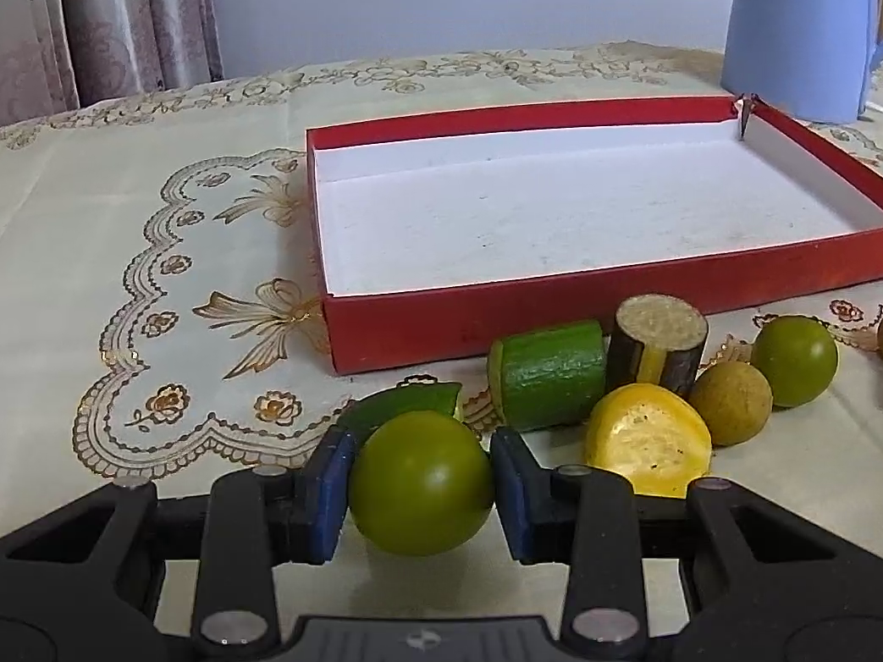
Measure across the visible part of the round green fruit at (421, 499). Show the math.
Real span ≈ 3.2 cm
Opposite edges: (421, 411), (421, 556)
Span in pixels = 556 - 411 = 145 px
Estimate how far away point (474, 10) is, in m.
1.17
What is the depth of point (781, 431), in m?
0.20
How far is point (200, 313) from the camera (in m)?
0.27
